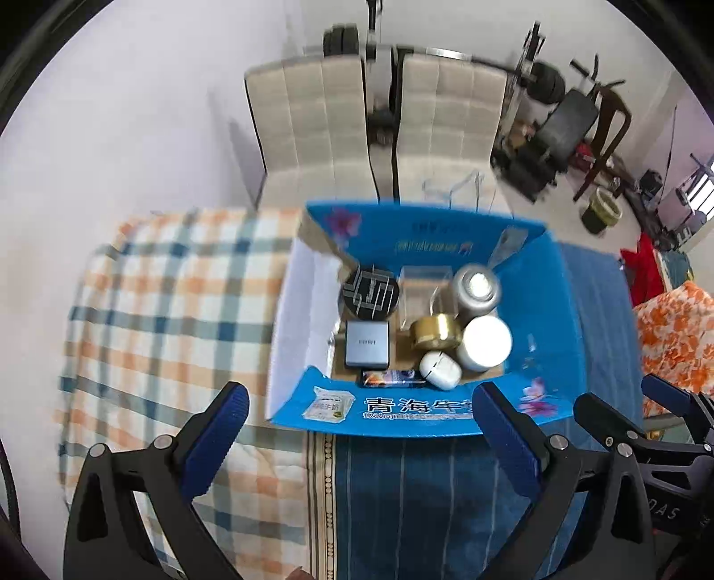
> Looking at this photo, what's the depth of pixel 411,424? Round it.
23 centimetres.
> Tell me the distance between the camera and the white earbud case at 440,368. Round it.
31 centimetres.
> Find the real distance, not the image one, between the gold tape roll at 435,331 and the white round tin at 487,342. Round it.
7 centimetres.
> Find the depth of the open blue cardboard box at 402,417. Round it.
24 centimetres.
